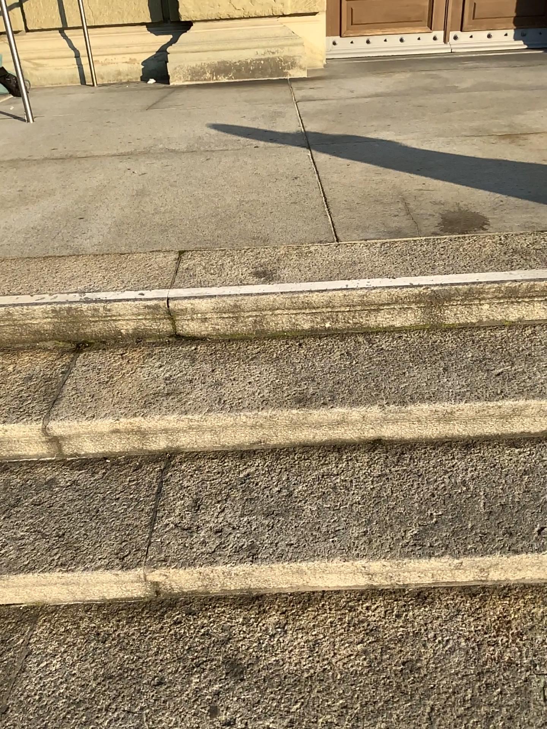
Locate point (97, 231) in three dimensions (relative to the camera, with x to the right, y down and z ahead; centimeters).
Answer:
(-60, -43, 205)

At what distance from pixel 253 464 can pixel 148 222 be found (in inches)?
42.2

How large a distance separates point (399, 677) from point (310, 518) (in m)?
0.33

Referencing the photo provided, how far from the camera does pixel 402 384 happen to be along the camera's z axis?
1.42 metres

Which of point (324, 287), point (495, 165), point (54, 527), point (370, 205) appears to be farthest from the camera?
point (495, 165)

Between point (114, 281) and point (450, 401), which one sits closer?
point (450, 401)

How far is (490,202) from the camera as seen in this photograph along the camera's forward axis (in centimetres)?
210

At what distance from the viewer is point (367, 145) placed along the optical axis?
9.75ft

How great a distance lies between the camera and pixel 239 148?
306 centimetres

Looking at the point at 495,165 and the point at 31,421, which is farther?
the point at 495,165

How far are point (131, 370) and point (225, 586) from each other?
1.94 feet

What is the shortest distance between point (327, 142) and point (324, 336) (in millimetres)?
1773

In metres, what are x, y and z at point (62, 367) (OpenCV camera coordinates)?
(-0.54, 0.03, 1.56)

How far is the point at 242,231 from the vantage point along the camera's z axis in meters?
1.99

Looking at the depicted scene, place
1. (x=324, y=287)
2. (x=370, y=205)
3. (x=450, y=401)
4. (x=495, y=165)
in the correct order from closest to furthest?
(x=450, y=401), (x=324, y=287), (x=370, y=205), (x=495, y=165)

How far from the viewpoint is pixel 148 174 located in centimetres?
270

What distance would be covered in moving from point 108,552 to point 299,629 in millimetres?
407

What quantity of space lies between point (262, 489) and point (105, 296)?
64 centimetres

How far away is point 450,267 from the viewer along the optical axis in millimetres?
1630

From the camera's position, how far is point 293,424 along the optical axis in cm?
139

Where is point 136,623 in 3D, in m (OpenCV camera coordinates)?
(-0.27, 0.54, 1.22)

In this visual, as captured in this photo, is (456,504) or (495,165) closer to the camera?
(456,504)

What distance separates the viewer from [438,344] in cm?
157
